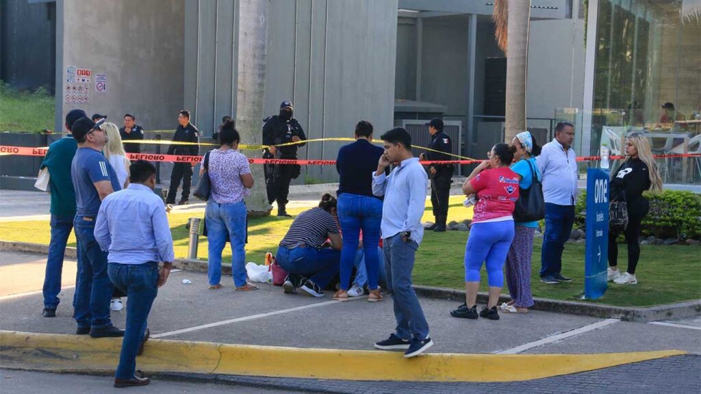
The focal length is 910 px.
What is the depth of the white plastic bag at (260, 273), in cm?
1077.3
